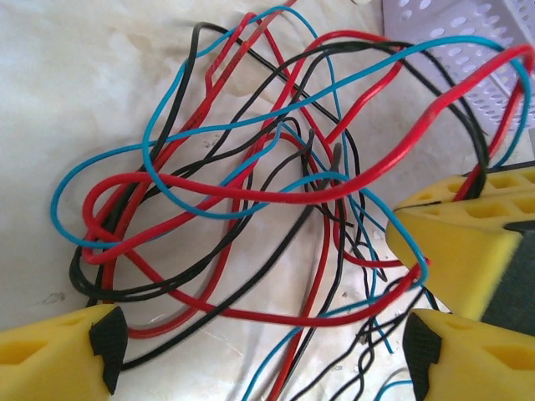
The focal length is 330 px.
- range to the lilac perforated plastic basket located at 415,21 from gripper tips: 25.6 cm
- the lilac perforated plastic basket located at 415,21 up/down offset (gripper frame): 8.8 cm up
